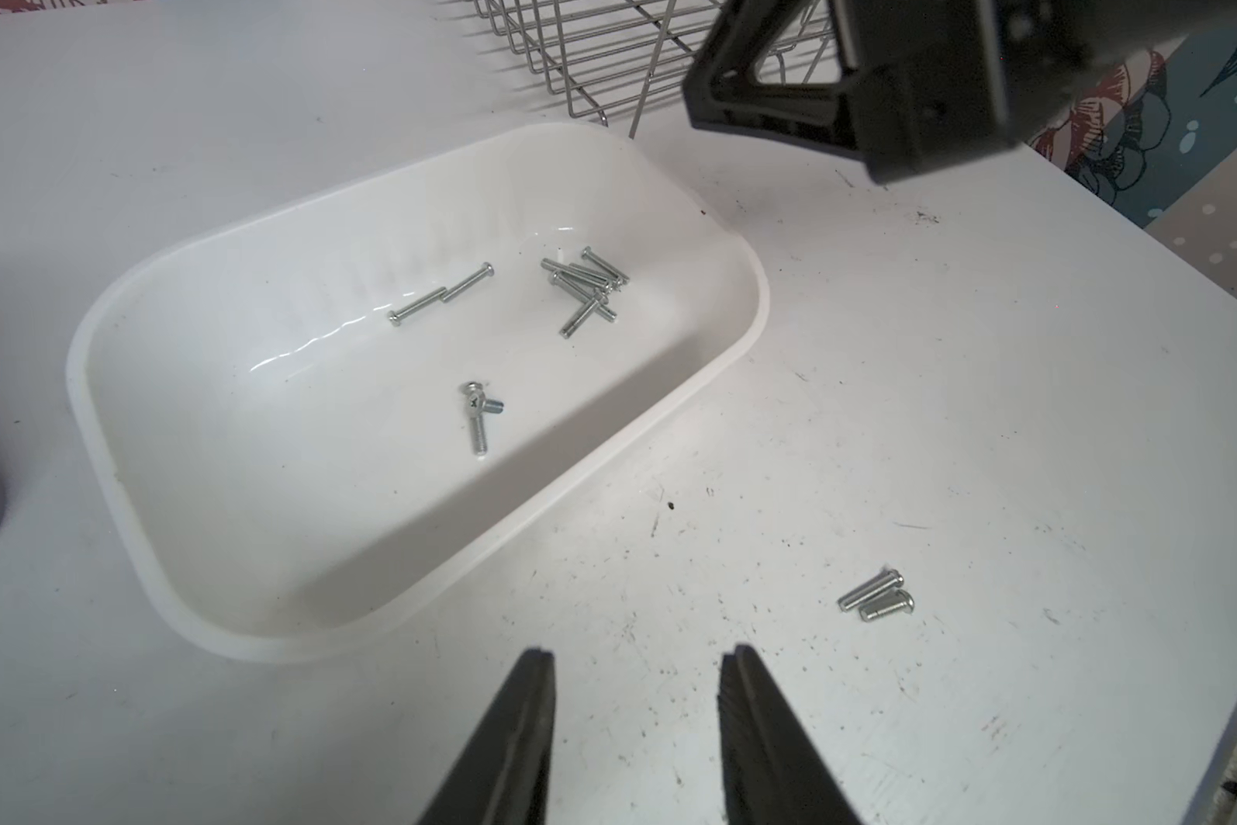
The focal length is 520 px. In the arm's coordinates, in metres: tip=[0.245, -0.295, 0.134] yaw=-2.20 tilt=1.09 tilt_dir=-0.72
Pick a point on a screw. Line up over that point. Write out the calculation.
Screw: pixel (440, 290)
Spot straight below the gripper: (583, 717)
Offset right in the image ~ -0.089 m
Offset up in the image ~ 0.184 m
Image right, in the arm's axes = (cos(yaw), sin(yaw)) = (cos(-2.20), sin(-2.20)) = (-0.589, -0.808)
Image up, in the arm's axes = (-sin(yaw), cos(yaw)) = (0.808, -0.589)
Move = offset right * image right + offset up * image up = -0.089 * (-0.589, -0.808) + 0.184 * (0.808, -0.589) = (0.201, -0.036) m
Target = tip + move = (0.245, -0.295) + (0.201, -0.036) = (0.446, -0.331) m
Distance to move = sqrt(0.201**2 + (-0.036)**2) = 0.204 m
Lined up before the move (within 0.02 m)? 0.204 >= 0.02, so no
